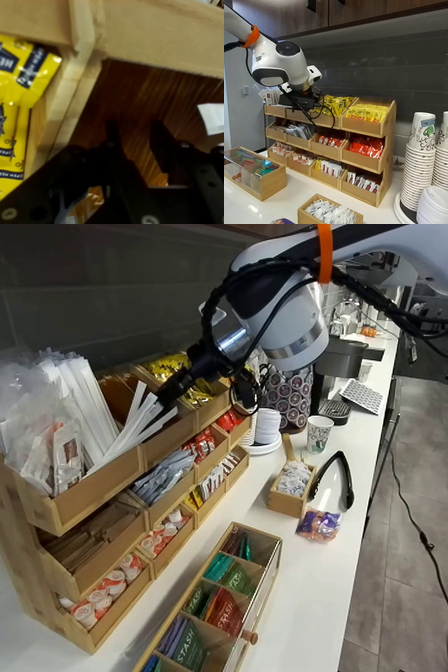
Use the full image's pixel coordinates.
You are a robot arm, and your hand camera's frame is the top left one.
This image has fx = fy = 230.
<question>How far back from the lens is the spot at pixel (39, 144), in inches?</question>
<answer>About 4.4 inches.</answer>
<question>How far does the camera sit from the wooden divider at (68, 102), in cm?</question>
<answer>Maybe 9.8 centimeters.</answer>
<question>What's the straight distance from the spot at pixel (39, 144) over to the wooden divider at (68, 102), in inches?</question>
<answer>Approximately 1.2 inches.</answer>
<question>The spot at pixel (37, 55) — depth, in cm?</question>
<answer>Somewhere near 8.4 centimeters.</answer>
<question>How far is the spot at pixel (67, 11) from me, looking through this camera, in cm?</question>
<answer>I'd say 8.8 centimeters.</answer>
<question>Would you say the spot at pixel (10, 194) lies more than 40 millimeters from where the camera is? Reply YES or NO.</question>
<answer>YES.</answer>
